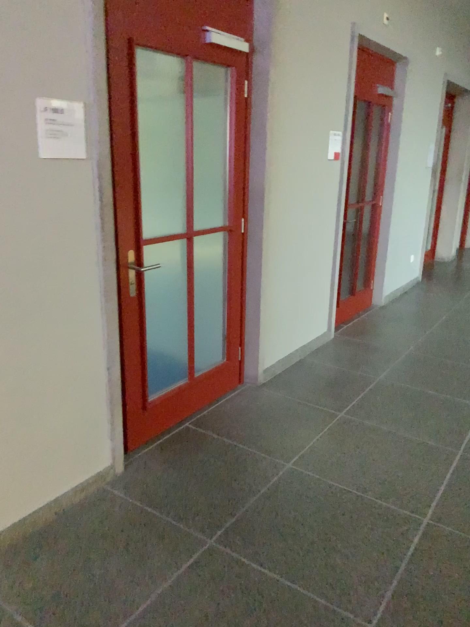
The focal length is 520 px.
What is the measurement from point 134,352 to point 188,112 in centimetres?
142

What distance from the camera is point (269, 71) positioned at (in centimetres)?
312

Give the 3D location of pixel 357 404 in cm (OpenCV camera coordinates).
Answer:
(79, 62, 331)

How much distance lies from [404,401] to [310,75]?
2260mm

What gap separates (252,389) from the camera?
3494 millimetres

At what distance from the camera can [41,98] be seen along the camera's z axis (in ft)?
6.16

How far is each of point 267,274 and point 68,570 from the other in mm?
2124

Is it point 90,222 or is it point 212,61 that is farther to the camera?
point 212,61

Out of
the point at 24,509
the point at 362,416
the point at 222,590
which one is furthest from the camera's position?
the point at 362,416

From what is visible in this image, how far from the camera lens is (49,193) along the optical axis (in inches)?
77.9

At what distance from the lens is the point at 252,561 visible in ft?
6.59

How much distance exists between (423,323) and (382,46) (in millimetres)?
2486

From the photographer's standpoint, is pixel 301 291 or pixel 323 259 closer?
pixel 301 291

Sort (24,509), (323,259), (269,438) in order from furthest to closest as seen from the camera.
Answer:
(323,259), (269,438), (24,509)

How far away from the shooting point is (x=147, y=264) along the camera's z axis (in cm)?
265

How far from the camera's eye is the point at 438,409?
324 centimetres

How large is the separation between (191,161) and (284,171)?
64 cm

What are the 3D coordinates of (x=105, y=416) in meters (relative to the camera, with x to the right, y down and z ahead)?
(-0.61, 0.52, 2.46)

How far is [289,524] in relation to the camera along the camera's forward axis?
7.29 feet

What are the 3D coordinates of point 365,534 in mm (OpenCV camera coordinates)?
(548, 952, 2172)

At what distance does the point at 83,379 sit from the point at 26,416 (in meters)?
0.30

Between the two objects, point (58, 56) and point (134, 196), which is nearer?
point (58, 56)

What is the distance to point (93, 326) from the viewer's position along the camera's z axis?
2293 mm
